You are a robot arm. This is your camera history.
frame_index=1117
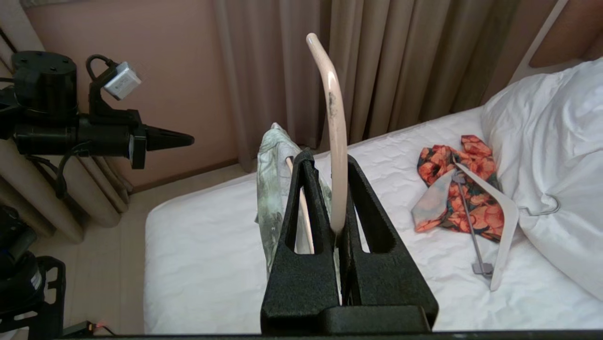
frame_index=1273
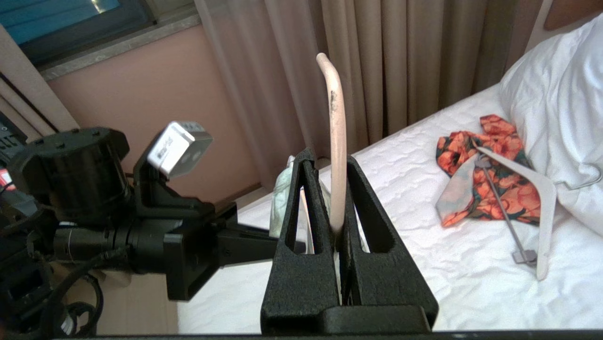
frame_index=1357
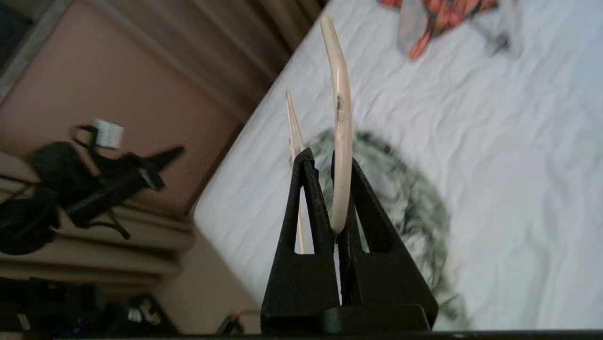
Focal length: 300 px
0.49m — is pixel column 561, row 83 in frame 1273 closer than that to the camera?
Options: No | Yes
No
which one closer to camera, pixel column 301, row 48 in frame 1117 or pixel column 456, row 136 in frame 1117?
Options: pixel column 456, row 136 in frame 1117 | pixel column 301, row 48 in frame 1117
pixel column 456, row 136 in frame 1117
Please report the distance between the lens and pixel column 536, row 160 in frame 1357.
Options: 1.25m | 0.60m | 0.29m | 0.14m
0.60m
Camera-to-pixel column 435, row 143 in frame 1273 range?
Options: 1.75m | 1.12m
1.12m
